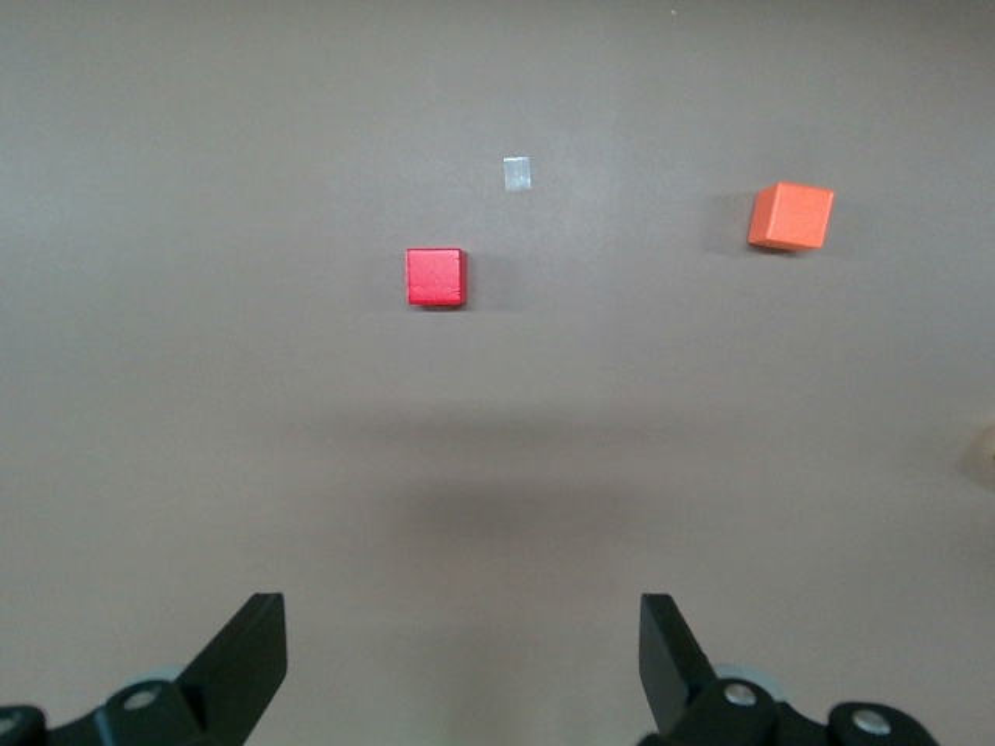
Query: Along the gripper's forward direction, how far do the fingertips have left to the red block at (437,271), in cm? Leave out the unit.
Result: 38.1
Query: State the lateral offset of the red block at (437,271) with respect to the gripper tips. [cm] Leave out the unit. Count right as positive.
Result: -4.8
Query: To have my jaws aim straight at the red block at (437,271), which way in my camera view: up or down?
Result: up
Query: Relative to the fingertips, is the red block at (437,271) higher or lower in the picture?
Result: higher
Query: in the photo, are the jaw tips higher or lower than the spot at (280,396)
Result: lower
